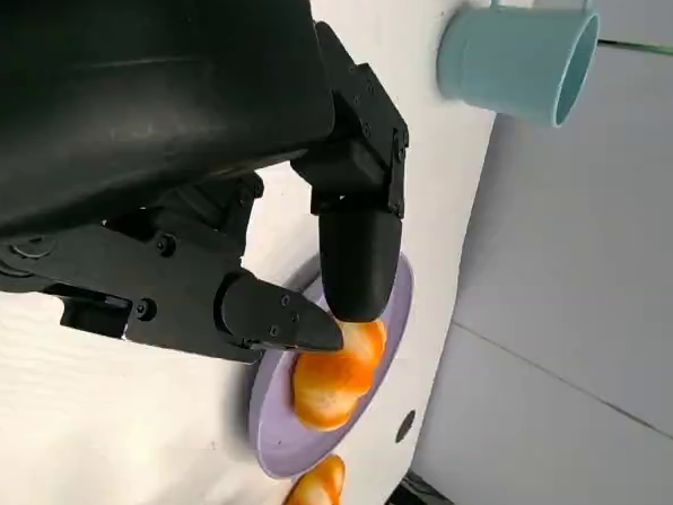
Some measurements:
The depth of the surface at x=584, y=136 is 45.8 centimeters.
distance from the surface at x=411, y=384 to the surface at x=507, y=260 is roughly 21.0 centimeters
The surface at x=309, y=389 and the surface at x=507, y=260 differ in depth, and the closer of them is the surface at x=309, y=389.
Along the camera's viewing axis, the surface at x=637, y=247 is 45.3 centimeters out.
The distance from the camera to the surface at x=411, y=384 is 60.2 centimeters.
